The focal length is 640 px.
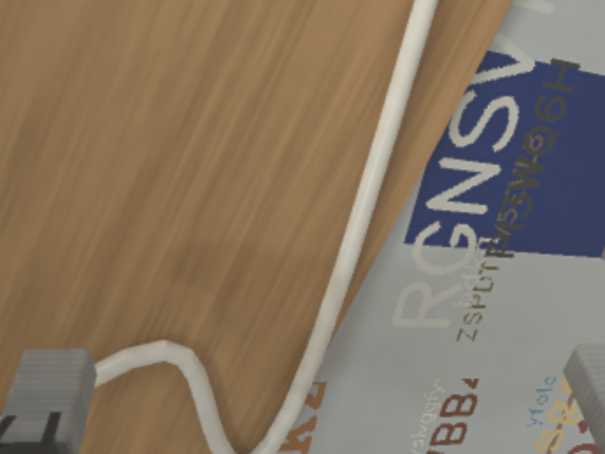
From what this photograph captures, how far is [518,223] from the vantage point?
0.557 feet

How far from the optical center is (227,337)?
148 millimetres

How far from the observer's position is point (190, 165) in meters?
0.128

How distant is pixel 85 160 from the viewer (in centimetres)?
12.0

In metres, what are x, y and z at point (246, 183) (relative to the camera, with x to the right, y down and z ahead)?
(-0.012, -0.009, 0.134)

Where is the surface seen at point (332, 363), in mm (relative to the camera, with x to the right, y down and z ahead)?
(7, 35, 166)

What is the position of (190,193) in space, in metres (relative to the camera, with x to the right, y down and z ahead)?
(-0.023, -0.007, 0.131)

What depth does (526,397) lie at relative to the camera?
0.198 m

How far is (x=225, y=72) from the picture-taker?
124mm

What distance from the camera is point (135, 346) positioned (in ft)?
0.454

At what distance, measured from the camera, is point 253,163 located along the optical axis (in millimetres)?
133

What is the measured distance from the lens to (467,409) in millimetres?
191
